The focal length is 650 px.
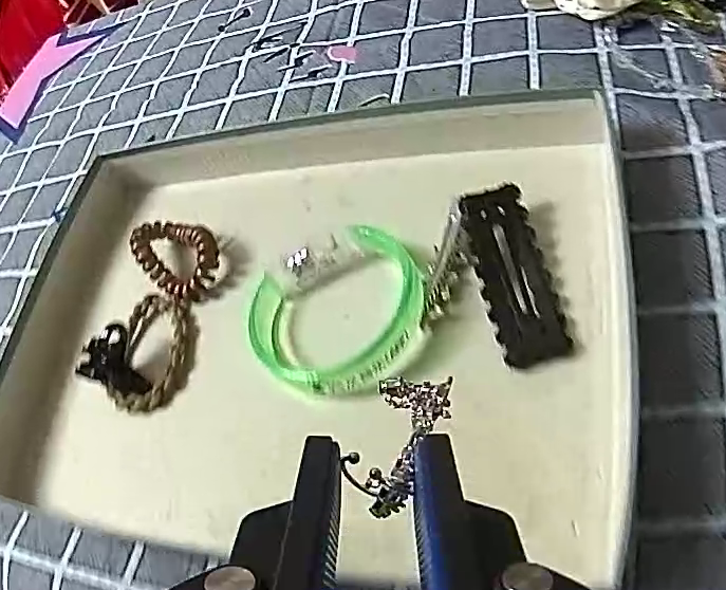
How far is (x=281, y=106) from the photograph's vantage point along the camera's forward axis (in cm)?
38.6

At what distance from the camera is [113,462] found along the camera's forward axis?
280 mm

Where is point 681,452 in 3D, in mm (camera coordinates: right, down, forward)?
(113, 56, 207)

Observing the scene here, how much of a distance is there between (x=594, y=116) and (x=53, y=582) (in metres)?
0.329

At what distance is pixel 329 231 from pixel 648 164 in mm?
155

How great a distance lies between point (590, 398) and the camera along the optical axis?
22.9cm

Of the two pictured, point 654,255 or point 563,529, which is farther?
point 654,255

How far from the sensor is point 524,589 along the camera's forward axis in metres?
0.075

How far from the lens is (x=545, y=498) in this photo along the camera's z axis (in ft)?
0.704

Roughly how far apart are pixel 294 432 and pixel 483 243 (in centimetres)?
11.0

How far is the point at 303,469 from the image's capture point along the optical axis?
10.8 cm

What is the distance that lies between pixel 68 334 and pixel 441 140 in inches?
8.80

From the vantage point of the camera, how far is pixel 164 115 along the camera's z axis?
42.8 cm

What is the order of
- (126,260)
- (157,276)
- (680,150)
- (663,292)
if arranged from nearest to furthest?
1. (663,292)
2. (680,150)
3. (157,276)
4. (126,260)

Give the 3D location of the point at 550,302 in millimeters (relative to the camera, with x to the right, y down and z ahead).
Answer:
(73, 3, 247)

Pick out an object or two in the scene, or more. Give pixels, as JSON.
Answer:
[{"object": "thin silver chain", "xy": [416, 415]}]

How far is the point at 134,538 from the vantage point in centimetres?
25.6

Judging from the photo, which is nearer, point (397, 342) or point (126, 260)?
point (397, 342)
